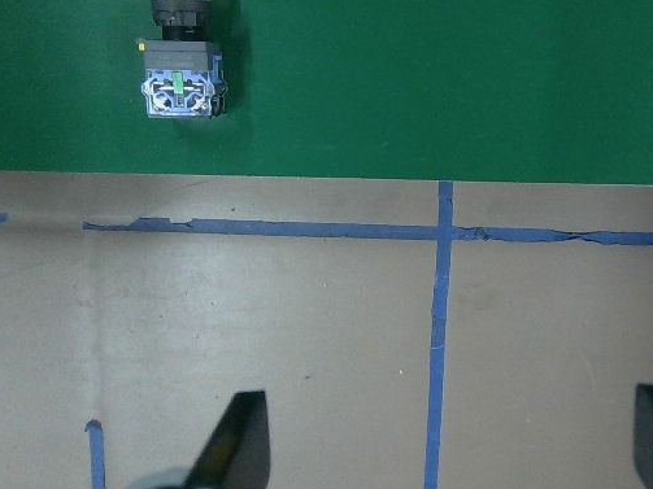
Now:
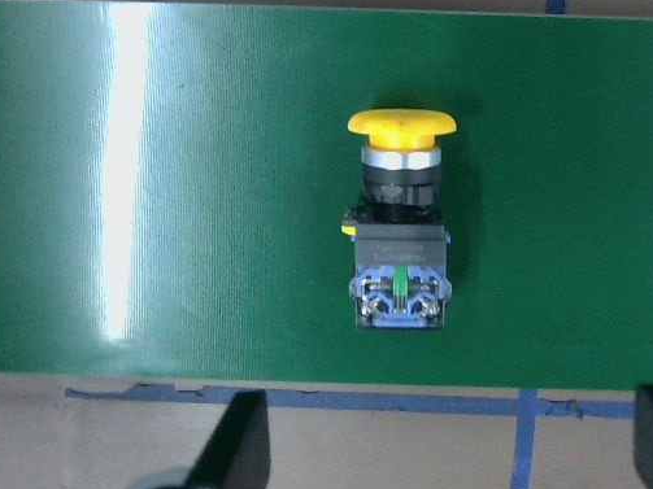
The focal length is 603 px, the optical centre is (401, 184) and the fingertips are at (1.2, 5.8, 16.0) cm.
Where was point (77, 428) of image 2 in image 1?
[92, 254]
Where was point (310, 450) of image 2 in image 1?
[278, 270]
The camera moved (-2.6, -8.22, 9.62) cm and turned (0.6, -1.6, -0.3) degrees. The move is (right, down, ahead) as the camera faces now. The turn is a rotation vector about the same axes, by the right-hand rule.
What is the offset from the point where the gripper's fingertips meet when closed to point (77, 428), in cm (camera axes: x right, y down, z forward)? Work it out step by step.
Match in image 1: (92, 254)
Lens distortion: small
Without the rotation = (92, 254) rotated by (-0.6, 1.6, 0.3) degrees = (112, 258)
Shift in y = 258 - 428 = -170 px
Pixels from centre = 258 - 184 = 74 px
Depth = (focal length * move down - pixels from centre * move ahead) / shift = (603 * (-8.22) - 74 * 9.62) / (-170) = (-4956.66 - 711.88) / (-170) = -5668.54 / (-170) = 33.3 cm
Right of the camera: about -18.0 cm
Down from the camera: about 13.6 cm
Offset = (right, down, depth) - fingertips = (-18.0, 13.6, 33.3) - (1.2, 5.8, 16.0) = (-19.2, 7.8, 17.3) cm
Would the fingertips close on that exact spot? no
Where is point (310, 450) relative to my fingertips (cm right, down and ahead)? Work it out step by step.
Match in image 1: (278, 270)
Lens distortion: small
Without the rotation = (278, 270) rotated by (-0.6, 1.6, 0.3) degrees = (295, 275)
Shift in y = 275 - 450 = -175 px
Pixels from centre = 275 - 184 = 91 px
Depth = (focal length * move down - pixels from centre * move ahead) / shift = (603 * (-8.22) - 91 * 9.62) / (-175) = (-4956.66 - 875.42) / (-175) = -5832.08 / (-175) = 33.3 cm
Right of the camera = (x - centre x) * depth / focal length = (310 - 401) * 33.3 / 603 = -5.0 cm
Down from the camera = (y - centre y) * depth / focal length = (450 - 184) * 33.3 / 603 = 14.7 cm
Offset = (right, down, depth) - fingertips = (-5.0, 14.7, 33.3) - (1.2, 5.8, 16.0) = (-6.2, 8.9, 17.3) cm
Would the fingertips close on that exact spot? no
